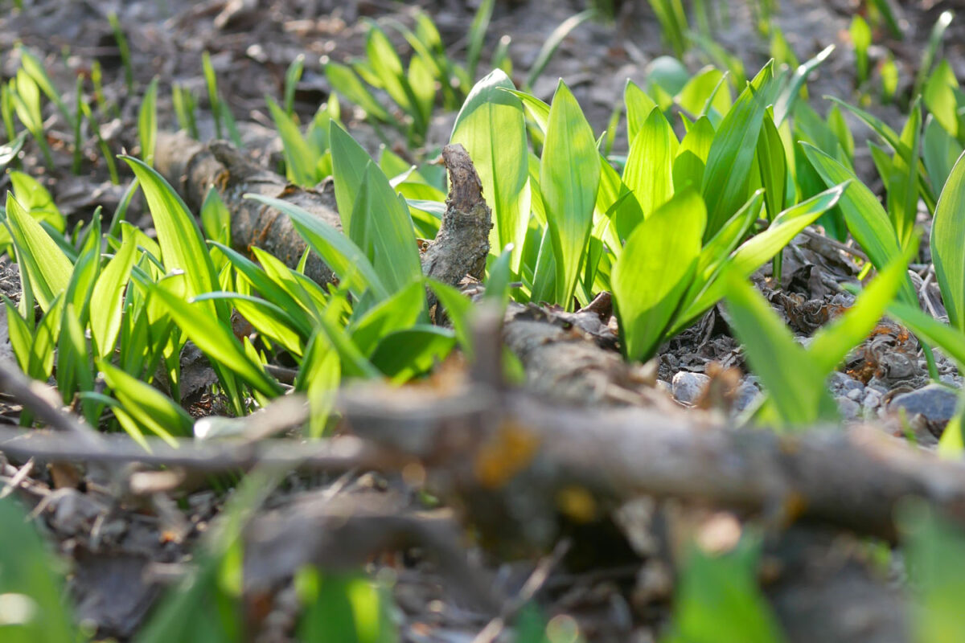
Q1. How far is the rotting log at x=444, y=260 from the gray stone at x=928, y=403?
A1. 30.4 cm

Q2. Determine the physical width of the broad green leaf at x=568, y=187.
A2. 3.5 cm

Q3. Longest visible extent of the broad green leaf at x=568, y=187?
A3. 14.4 cm

